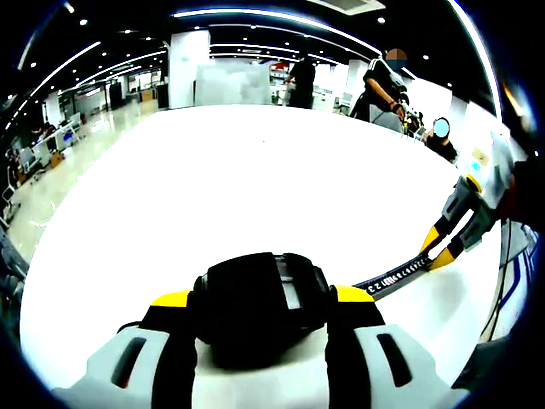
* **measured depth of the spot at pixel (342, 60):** 4.00 m
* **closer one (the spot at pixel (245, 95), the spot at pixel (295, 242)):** The spot at pixel (295, 242)
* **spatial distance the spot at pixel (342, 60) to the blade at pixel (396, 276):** 6.54 m
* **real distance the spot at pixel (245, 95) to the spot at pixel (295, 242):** 0.95 m
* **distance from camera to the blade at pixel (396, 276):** 0.16 m
